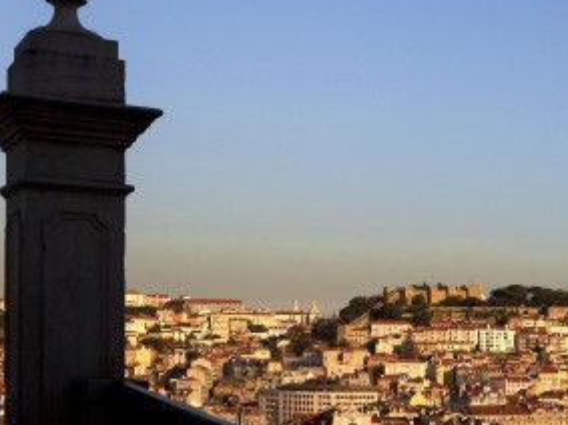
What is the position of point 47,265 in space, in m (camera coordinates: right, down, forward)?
(-0.95, 0.21, 4.77)

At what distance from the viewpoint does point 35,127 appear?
15.8ft

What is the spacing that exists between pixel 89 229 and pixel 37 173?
315mm

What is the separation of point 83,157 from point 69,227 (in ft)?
1.00

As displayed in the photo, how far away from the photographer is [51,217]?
190 inches

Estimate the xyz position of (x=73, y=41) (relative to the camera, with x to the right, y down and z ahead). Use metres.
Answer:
(-0.88, -0.73, 4.93)

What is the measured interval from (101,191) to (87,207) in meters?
0.09

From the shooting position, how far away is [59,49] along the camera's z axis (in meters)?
4.90

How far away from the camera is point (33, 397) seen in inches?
187

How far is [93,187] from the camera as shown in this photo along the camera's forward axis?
4.87 metres

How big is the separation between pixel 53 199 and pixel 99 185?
19 centimetres

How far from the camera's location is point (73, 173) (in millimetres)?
4880

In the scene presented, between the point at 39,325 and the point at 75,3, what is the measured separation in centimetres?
141

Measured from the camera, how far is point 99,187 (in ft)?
16.0

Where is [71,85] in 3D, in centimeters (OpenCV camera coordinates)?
(-88, -53, 488)

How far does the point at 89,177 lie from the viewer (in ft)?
16.1

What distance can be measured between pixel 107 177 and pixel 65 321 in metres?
0.63

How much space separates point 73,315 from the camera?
481 cm
